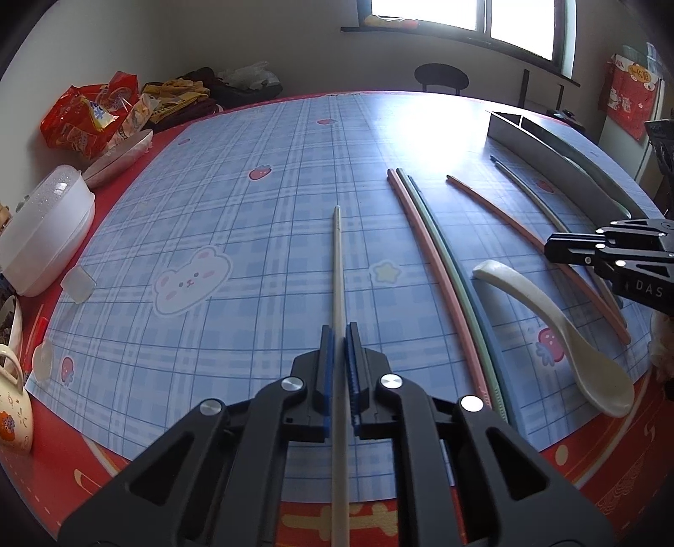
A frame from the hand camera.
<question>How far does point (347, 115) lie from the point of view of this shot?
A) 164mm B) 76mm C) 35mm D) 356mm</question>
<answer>D)</answer>
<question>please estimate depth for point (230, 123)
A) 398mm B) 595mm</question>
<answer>A)</answer>
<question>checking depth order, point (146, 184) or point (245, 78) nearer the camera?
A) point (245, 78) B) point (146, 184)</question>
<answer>B)</answer>
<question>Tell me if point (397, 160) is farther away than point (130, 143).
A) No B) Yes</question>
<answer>A)</answer>
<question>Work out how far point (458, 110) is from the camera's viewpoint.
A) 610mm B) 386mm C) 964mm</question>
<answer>B)</answer>
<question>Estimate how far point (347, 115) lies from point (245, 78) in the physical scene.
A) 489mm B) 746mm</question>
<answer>B)</answer>
